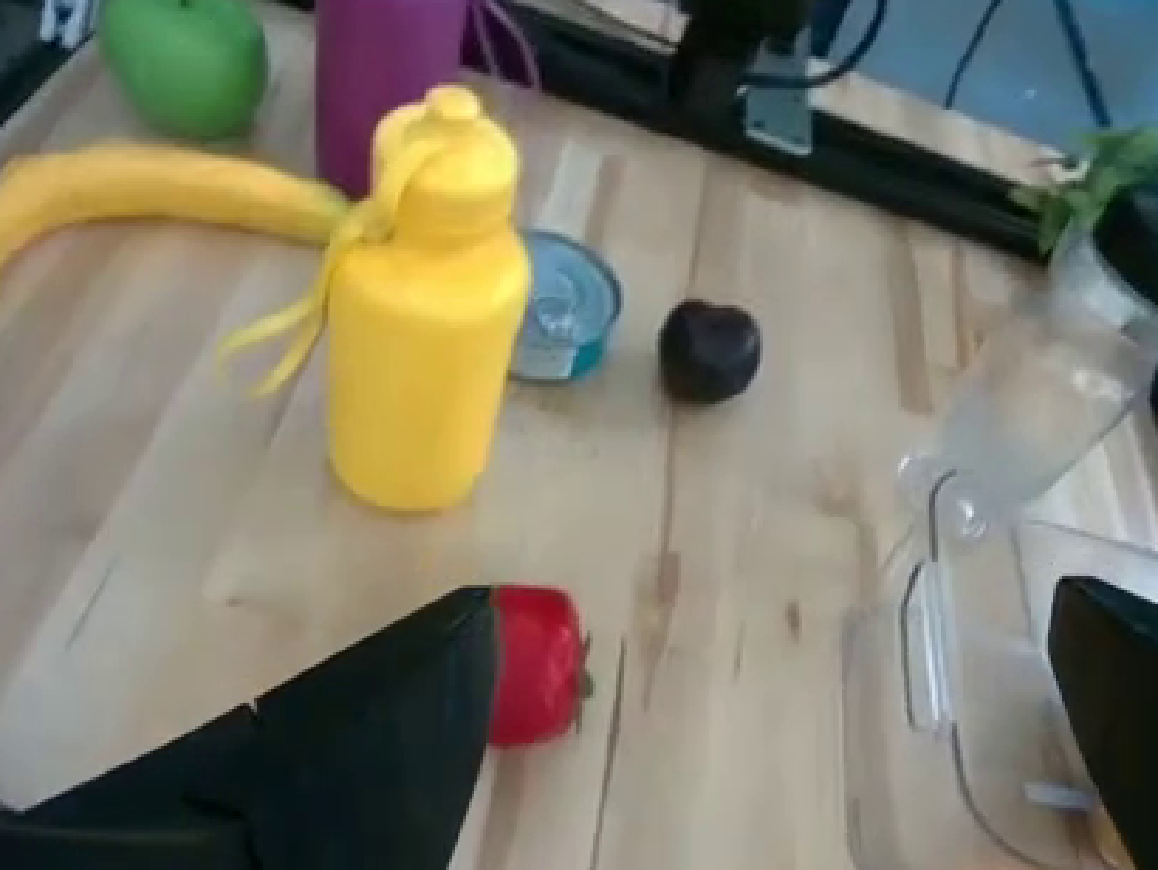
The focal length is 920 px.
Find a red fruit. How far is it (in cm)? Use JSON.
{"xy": [540, 690], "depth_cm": 33.8}
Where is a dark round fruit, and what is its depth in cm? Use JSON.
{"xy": [710, 346], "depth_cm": 48.6}
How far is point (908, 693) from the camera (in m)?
0.37
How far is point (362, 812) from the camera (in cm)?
7.2
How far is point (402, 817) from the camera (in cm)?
8.0
